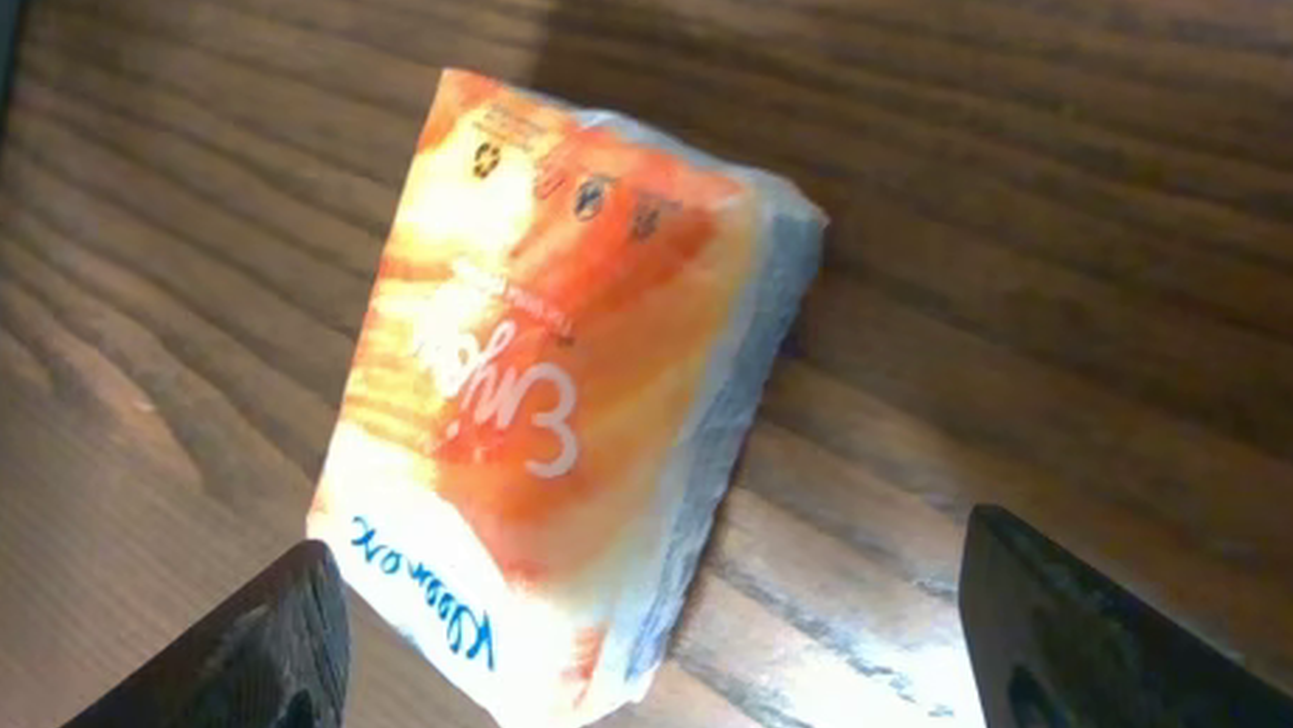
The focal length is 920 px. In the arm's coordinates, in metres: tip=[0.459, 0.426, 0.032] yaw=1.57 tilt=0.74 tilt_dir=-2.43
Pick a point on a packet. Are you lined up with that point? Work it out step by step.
Packet: at (602, 260)
Going straight down, the gripper lands at: (759, 552)
Error right in the picture ≈ -0.005 m
Error up in the picture ≈ 0.037 m
Picture right, in the arm's axes = (cos(yaw), sin(yaw)) = (cos(1.57), sin(1.57)) = (0.001, 1.000)
Picture up, in the arm's axes = (-sin(yaw), cos(yaw)) = (-1.000, 0.001)
Move = error right * picture right + error up * picture up = -0.005 * (0.001, 1.000) + 0.037 * (-1.000, 0.001) = (-0.037, -0.005) m
Target = tip + move = (0.459, 0.426) + (-0.037, -0.005) = (0.422, 0.421) m
Length of the move = sqrt((-0.037)^2 + (-0.005)^2) = 0.037 m
Lined up (within 0.02 m)? 0.037 >= 0.02, so no
